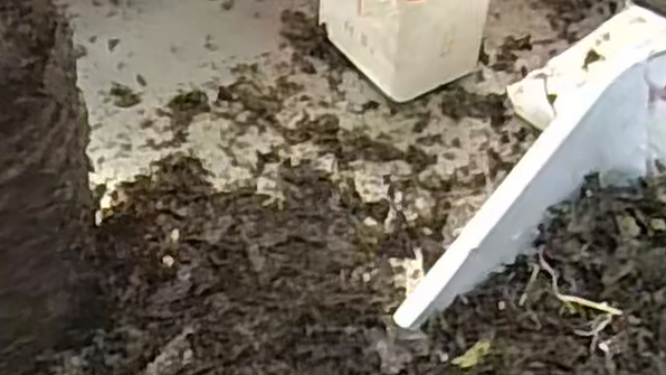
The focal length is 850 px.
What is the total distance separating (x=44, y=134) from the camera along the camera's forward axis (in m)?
0.397

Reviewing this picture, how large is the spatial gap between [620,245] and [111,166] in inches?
13.54

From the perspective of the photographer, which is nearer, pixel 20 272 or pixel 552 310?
pixel 20 272

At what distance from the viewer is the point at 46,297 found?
18.19 inches

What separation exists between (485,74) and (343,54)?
113 millimetres

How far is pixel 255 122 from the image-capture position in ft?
2.075

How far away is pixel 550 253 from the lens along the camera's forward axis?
0.534 m

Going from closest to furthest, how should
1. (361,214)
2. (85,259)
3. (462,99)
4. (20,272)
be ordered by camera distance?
(20,272) < (85,259) < (361,214) < (462,99)

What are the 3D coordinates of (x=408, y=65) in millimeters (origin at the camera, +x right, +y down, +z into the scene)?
(55, -89, 620)

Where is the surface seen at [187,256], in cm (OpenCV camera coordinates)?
(-9.4, 4.4, 54.5)

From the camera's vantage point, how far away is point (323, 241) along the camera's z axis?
0.560m

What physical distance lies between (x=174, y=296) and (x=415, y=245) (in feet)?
0.524

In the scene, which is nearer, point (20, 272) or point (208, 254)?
point (20, 272)

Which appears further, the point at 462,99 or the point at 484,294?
the point at 462,99

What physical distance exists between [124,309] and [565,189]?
0.925ft

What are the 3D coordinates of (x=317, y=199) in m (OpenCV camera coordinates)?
(-0.011, 0.008, 0.584)

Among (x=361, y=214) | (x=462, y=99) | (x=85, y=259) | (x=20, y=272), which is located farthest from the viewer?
(x=462, y=99)

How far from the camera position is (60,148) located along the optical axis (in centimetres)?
42.1

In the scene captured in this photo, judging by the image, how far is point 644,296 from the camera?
0.508 metres

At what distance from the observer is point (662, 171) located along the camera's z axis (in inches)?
21.51

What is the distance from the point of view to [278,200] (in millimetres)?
582

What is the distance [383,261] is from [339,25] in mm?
210

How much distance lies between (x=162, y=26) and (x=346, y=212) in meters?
0.248
